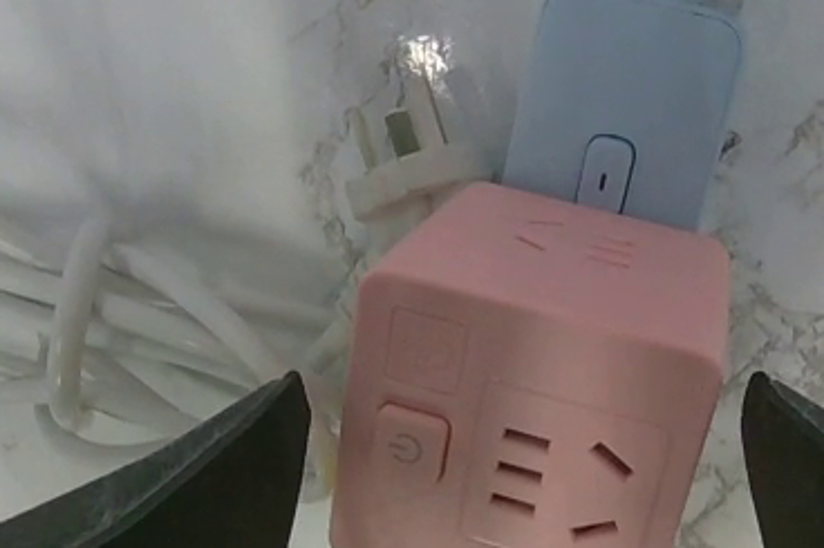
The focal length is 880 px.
1. If the photo were rotated 360 degrees, which side would the pink socket cube at pixel (540, 338) end up on, right or left?
right
2. If you faced the camera, which of your ears, left or right, would be farther from the pink socket cube at pixel (540, 338)?
right
